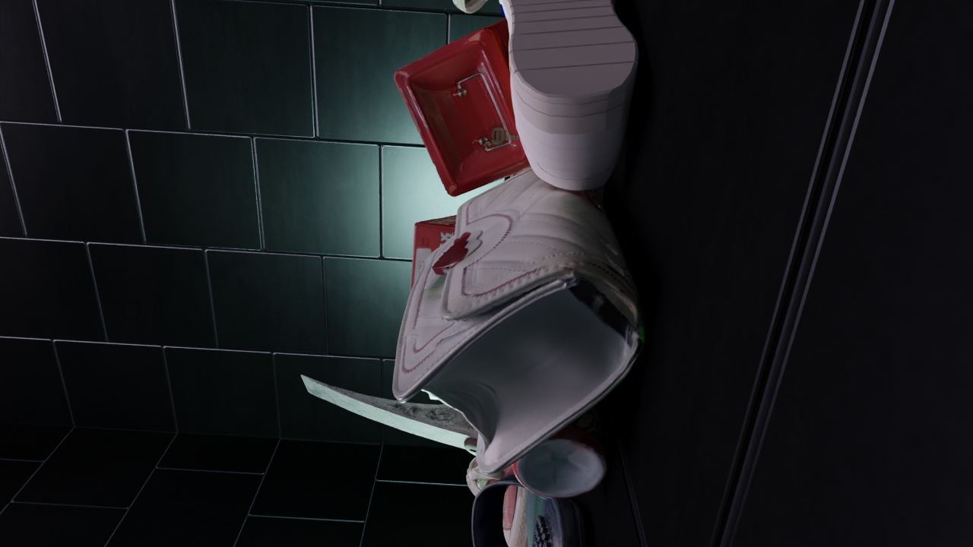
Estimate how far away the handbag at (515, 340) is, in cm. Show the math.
Edges: (592, 202), (401, 400)
Physical size ≈ 17.5 cm
Apparent size = √((592 - 401)² + (400 - 202)²) = 275 px
Focal length ≈ 700 px
Depth = focal length · physical size / apparent size = 700 · 17.5 / 275 = 44.5 cm
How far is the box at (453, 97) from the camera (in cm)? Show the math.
Edges: (447, 43), (508, 176)
Physical size ≈ 16.5 cm
Apparent size = √((508 - 447)² + (176 - 43)²) = 146 px
Depth = focal length · physical size / apparent size = 700 · 16.5 / 146 = 79.1 cm
